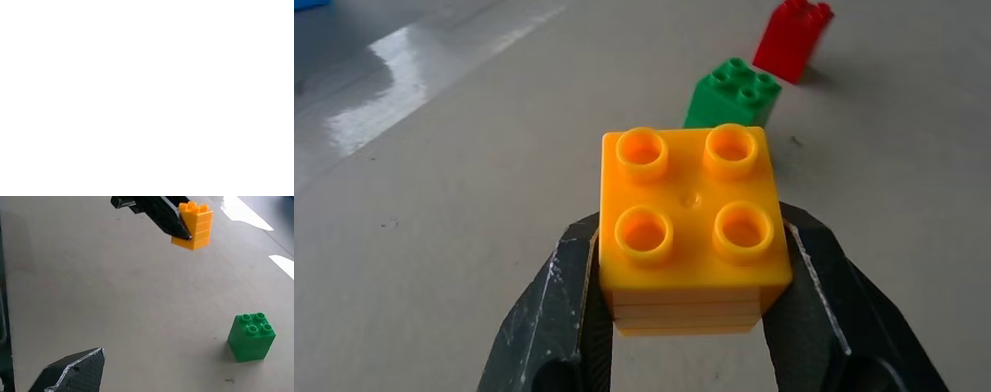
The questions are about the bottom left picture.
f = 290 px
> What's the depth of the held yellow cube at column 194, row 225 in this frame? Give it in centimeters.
28.4 centimeters
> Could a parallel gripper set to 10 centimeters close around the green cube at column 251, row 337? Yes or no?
Yes
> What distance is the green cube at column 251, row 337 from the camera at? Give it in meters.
0.269 meters
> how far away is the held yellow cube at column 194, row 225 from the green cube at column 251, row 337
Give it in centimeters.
12.1 centimeters
